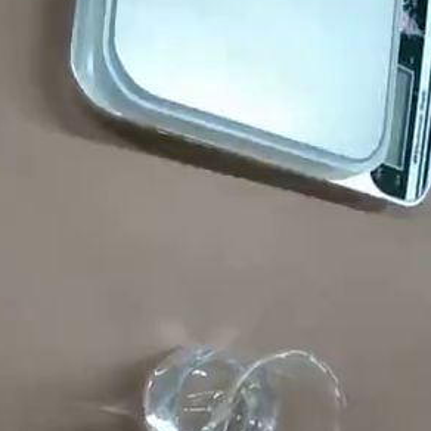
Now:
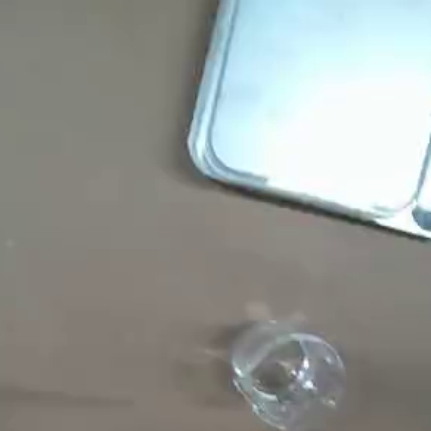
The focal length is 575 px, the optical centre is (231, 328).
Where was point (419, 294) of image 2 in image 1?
[375, 279]
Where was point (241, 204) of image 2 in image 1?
[147, 163]
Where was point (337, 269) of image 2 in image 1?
[282, 253]
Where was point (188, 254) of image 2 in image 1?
[74, 243]
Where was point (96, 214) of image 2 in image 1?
out of view
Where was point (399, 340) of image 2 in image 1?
[360, 341]
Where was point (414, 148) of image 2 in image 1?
[373, 78]
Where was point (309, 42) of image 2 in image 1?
out of view
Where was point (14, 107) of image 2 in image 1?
out of view
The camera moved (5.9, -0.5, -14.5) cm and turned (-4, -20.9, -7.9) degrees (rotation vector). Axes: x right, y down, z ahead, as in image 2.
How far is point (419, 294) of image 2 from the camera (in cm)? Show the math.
Same point in image 1: (375, 279)
Lens distortion: small
Corrected for the turn = (375, 279) rotated by (4, 20.9, 7.9) degrees = (645, 266)
Parallax in x = 645 - 419 = 226 px
Pixels from centre = 645 - 231 = 414 px
Depth = (focal length · move right - pixels from centre · move ahead) / parallax = (575 · 5.9 - 414 · (-14.5)) / 226 = (3392.5 - (-6003)) / 226 = 9395.5 / 226 = 41.6 cm
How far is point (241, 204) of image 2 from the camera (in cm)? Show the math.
Same point in image 1: (147, 163)
Lens distortion: small
Corrected for the turn = (147, 163) rotated by (4, 20.9, 7.9) degrees = (387, 119)
Parallax in x = 387 - 241 = 146 px
Pixels from centre = 387 - 231 = 156 px
Depth = (focal length · move right - pixels from centre · move ahead) / parallax = (575 · 5.9 - 156 · (-14.5)) / 146 = (3392.5 - (-2262)) / 146 = 5654.5 / 146 = 38.7 cm
